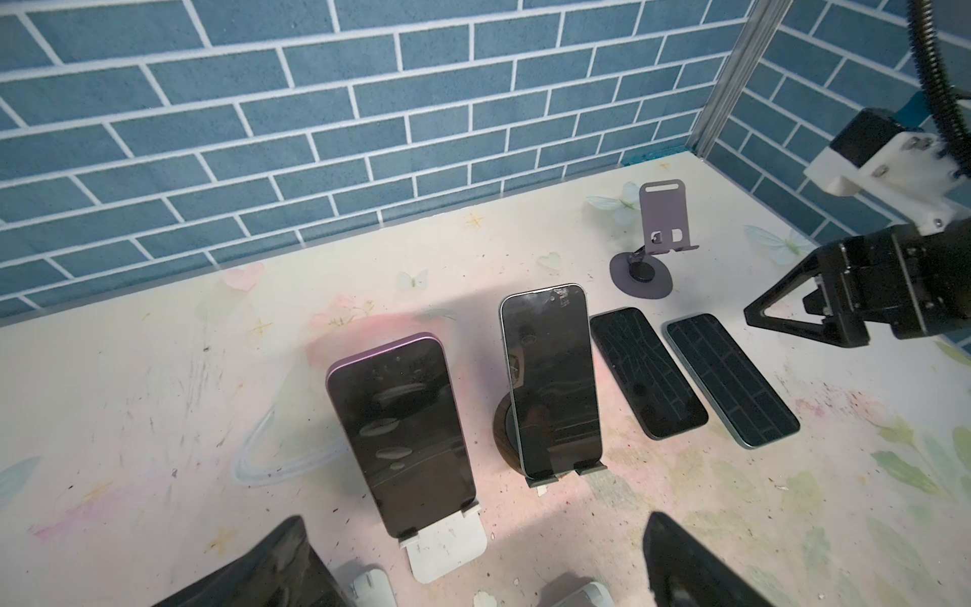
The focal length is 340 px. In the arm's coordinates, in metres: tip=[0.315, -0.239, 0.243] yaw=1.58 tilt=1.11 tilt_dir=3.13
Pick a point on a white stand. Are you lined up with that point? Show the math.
White stand: at (451, 547)
Where the gripper would land if lowered vertically: (464, 569)
Gap right in the image ≈ -0.011 m
Gap up in the image ≈ 0.015 m
Image right, in the arm's axes = (cos(yaw), sin(yaw)) = (cos(1.58), sin(1.58)) = (-0.009, 1.000)
Image up, in the arm's axes = (-sin(yaw), cos(yaw)) = (-1.000, -0.009)
Move = gap right × image right + gap up × image up = -0.011 × (-0.009, 1.000) + 0.015 × (-1.000, -0.009) = (-0.015, -0.011) m
Goal = tip + move = (0.315, -0.239) + (-0.015, -0.011) = (0.300, -0.250) m
Distance to move = √((-0.015)² + (-0.011)²) = 0.019 m
Lined up (within 0.02 m)? 0.019 < 0.02, so yes
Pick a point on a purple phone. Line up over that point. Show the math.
Purple phone: at (402, 436)
Where the gripper would land if lowered vertically: (464, 569)
Gap right in the image ≈ -0.042 m
Gap up in the image ≈ 0.061 m
Image right, in the arm's axes = (cos(yaw), sin(yaw)) = (cos(1.58), sin(1.58)) = (-0.009, 1.000)
Image up, in the arm's axes = (-sin(yaw), cos(yaw)) = (-1.000, -0.009)
Move = gap right × image right + gap up × image up = -0.042 × (-0.009, 1.000) + 0.061 × (-1.000, -0.009) = (-0.061, -0.043) m
Goal = tip + move = (0.315, -0.239) + (-0.061, -0.043) = (0.254, -0.282) m
Distance to move = √((-0.061)² + (-0.043)²) = 0.075 m
Lined up before moving (within 0.02 m)? 0.075 ≥ 0.02, so no
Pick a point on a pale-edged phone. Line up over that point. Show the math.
Pale-edged phone: at (552, 383)
Where the gripper would land if lowered vertically: (464, 569)
Gap right in the image ≈ 0.067 m
Gap up in the image ≈ 0.111 m
Image right, in the arm's axes = (cos(yaw), sin(yaw)) = (cos(1.58), sin(1.58)) = (-0.009, 1.000)
Image up, in the arm's axes = (-sin(yaw), cos(yaw)) = (-1.000, -0.009)
Move = gap right × image right + gap up × image up = 0.067 × (-0.009, 1.000) + 0.111 × (-1.000, -0.009) = (-0.112, 0.066) m
Goal = tip + move = (0.315, -0.239) + (-0.112, 0.066) = (0.203, -0.173) m
Distance to move = √((-0.112)² + 0.066²) = 0.130 m
Lined up before moving (within 0.02 m)? 0.130 ≥ 0.02, so no
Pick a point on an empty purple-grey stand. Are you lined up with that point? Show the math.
Empty purple-grey stand: at (659, 220)
Where the gripper would land if lowered vertically: (464, 569)
Gap right in the image ≈ 0.226 m
Gap up in the image ≈ 0.320 m
Image right, in the arm's axes = (cos(yaw), sin(yaw)) = (cos(1.58), sin(1.58)) = (-0.009, 1.000)
Image up, in the arm's axes = (-sin(yaw), cos(yaw)) = (-1.000, -0.009)
Move = gap right × image right + gap up × image up = 0.226 × (-0.009, 1.000) + 0.320 × (-1.000, -0.009) = (-0.322, 0.223) m
Goal = tip + move = (0.315, -0.239) + (-0.322, 0.223) = (-0.007, -0.016) m
Distance to move = √((-0.322)² + 0.223²) = 0.392 m
Lined up (within 0.02 m)? 0.392 ≥ 0.02, so no
